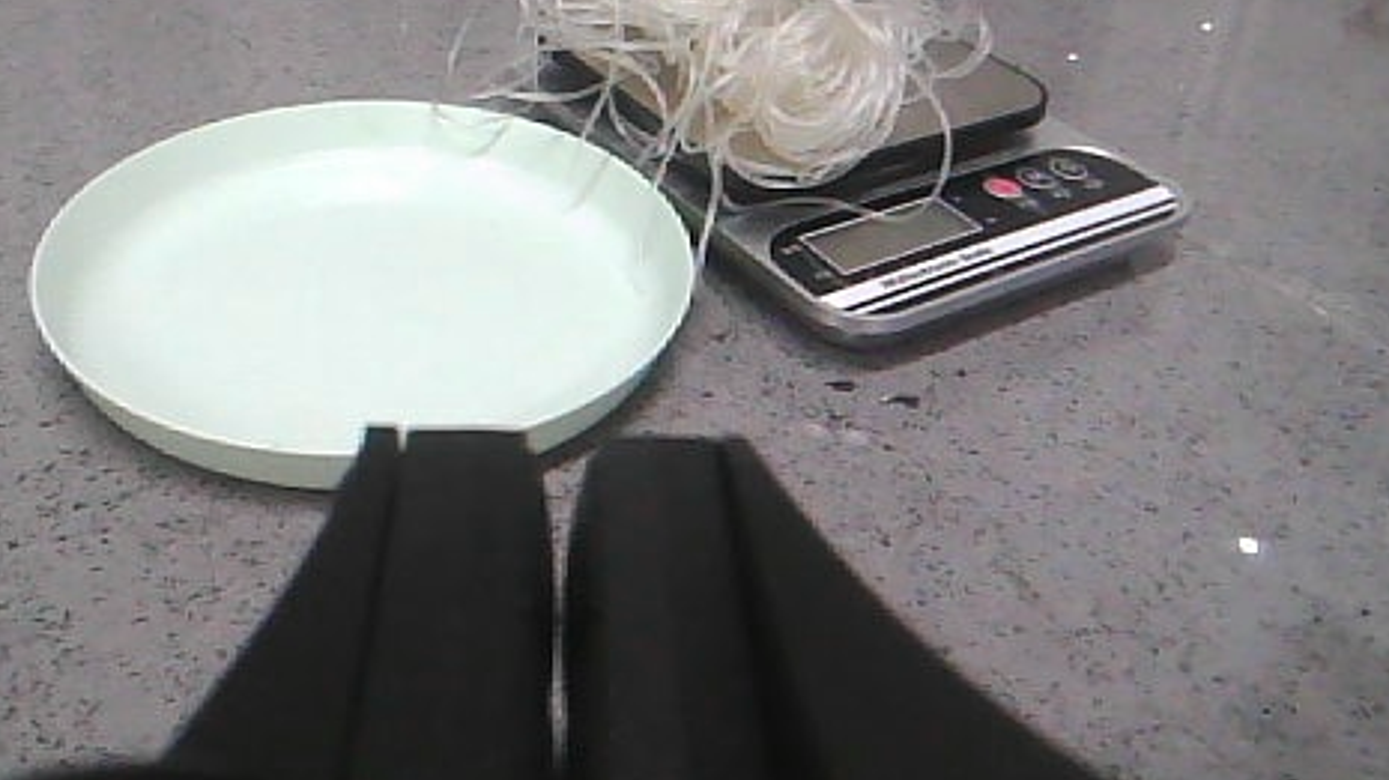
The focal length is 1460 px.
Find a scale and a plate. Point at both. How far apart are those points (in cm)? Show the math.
Scale: pixel (1035, 204), depth ≈ 45.0 cm
Plate: pixel (294, 279), depth ≈ 43.5 cm
Offset across the image ≈ 22.6 cm
Depth offset = 45.0 - 43.5 = 1.5 cm
Total distance = sqrt(offset across the image^2 + depth offset^2) = sqrt(22.6^2 + 1.5^2) = 22.6 cm
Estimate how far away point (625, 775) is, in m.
0.080
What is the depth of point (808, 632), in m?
0.084
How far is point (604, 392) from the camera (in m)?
0.362
